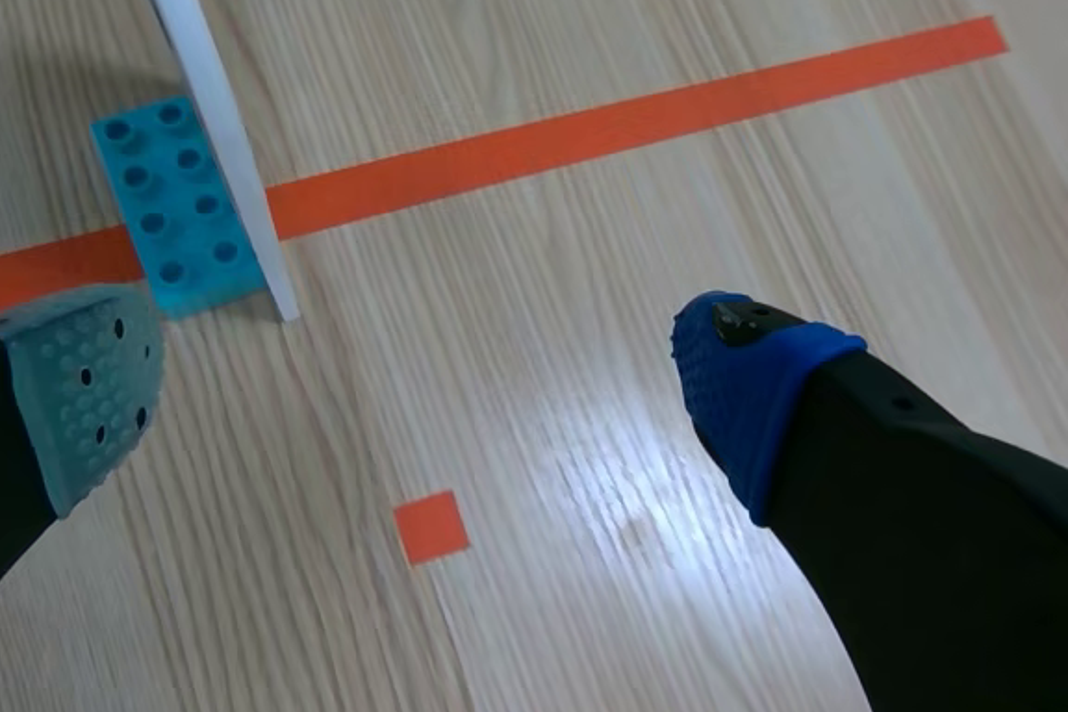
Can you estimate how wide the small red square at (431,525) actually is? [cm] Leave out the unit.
2.0
